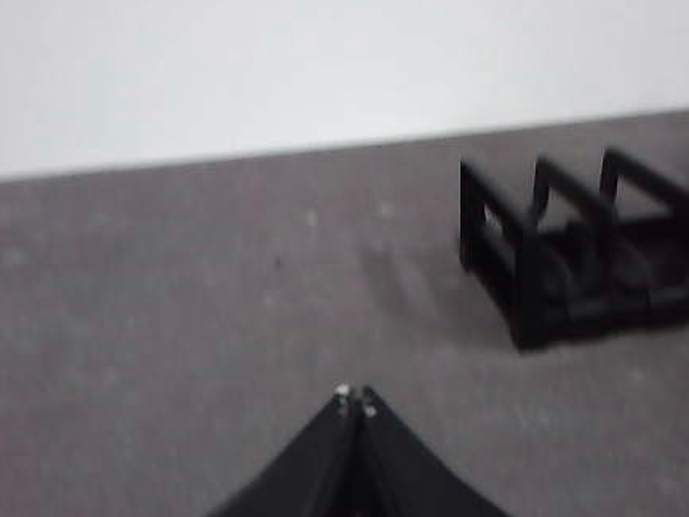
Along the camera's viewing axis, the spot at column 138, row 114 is 73 cm out.
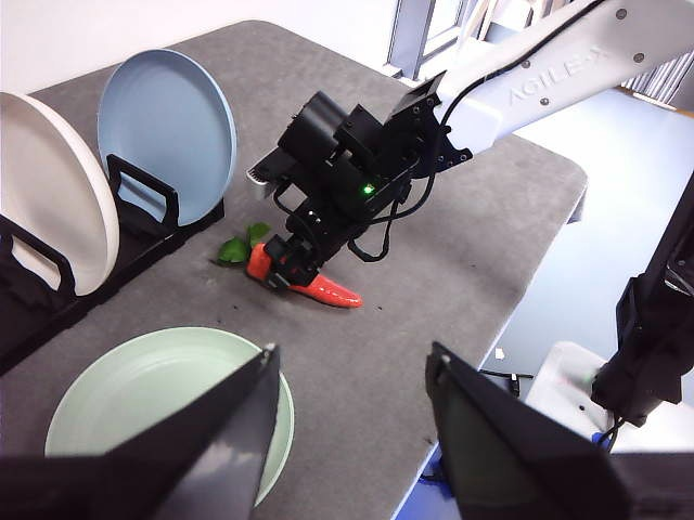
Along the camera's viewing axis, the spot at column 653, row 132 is 269 cm out.
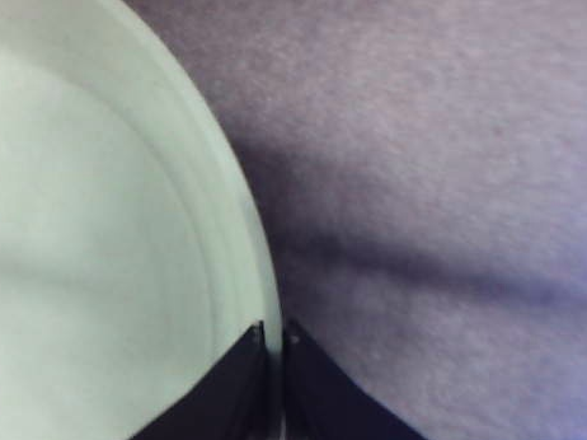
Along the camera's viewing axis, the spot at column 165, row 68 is 13 cm out.
